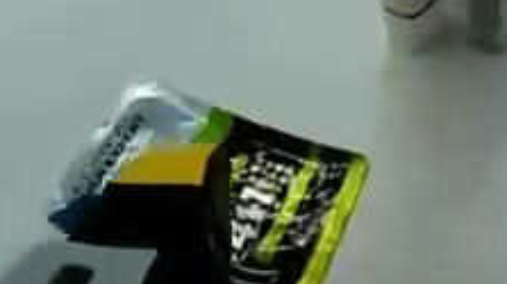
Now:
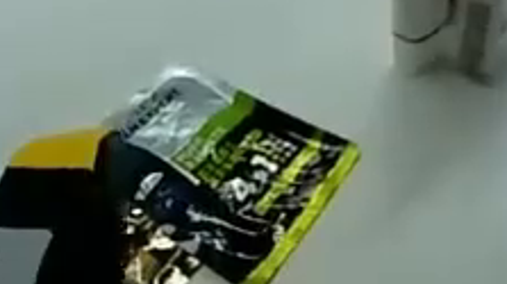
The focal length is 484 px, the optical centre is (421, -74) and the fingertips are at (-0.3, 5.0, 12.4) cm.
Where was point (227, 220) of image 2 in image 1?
[228, 275]
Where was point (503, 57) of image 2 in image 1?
out of view
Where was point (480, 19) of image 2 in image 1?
out of view
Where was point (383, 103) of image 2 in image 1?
[384, 99]
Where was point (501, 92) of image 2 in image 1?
out of view
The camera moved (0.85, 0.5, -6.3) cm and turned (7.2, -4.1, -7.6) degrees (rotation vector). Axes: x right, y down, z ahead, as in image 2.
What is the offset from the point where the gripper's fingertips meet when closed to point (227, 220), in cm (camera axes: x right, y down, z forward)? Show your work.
Same point in image 1: (228, 275)
Lens distortion: too large to triangulate
Depth by eye ~ 21.4 cm
Right of the camera ~ -10.7 cm
Down from the camera ~ 16.2 cm
From the fingertips = (right, down, depth) - fingertips = (-10.7, 16.2, 21.4) - (-0.3, 5.0, 12.4) = (-10.4, 11.2, 9.0) cm
Would closing now pinch that exact spot? no
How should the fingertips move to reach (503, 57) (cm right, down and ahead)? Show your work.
Same point in image 1: out of view, so can't triangulate
Depth by eye ~ 33.0 cm
Right of the camera ~ 5.8 cm
Down from the camera ~ 9.3 cm
From the fingertips = (right, down, depth) - fingertips = (5.8, 9.3, 33.0) - (-0.3, 5.0, 12.4) = (6.1, 4.3, 20.6) cm
Would closing now pinch that exact spot? no
